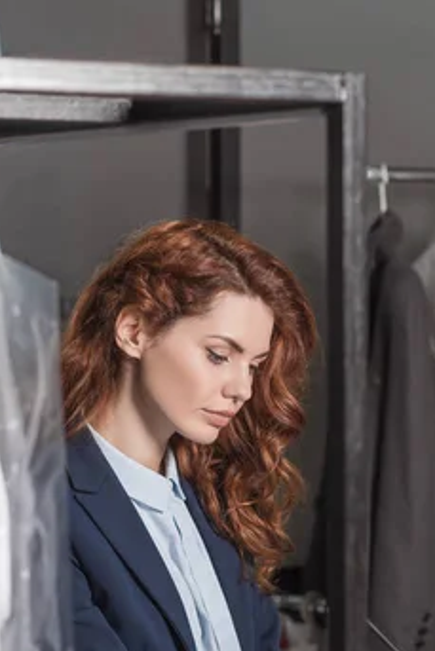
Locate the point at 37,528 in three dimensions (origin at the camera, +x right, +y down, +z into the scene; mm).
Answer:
(-126, 141, 1415)

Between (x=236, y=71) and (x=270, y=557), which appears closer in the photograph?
(x=236, y=71)

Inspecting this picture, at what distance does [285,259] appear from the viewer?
4.19 meters

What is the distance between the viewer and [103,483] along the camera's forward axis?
2442 millimetres

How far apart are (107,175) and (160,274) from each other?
149cm

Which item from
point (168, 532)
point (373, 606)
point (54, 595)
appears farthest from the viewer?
point (373, 606)

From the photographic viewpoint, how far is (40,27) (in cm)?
399

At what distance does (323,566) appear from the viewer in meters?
3.94

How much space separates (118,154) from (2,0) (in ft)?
1.23

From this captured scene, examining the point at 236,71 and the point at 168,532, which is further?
the point at 168,532

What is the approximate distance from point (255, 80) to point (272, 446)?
4.31 ft

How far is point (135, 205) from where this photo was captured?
408 cm

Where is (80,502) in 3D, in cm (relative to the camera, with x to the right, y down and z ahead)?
(-16, 21, 242)

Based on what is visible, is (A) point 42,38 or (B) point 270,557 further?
(A) point 42,38

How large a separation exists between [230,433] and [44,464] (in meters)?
1.33

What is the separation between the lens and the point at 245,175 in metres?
4.20

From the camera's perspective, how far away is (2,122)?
1804mm

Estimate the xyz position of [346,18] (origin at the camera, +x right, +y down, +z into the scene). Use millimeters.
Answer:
(269, -641, 4281)

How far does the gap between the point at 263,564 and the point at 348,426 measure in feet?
4.09

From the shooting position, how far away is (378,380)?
3.68 meters

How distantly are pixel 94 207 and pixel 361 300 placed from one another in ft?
8.40

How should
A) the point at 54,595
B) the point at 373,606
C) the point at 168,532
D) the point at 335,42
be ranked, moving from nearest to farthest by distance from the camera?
1. the point at 54,595
2. the point at 168,532
3. the point at 373,606
4. the point at 335,42

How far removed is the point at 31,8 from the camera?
398cm
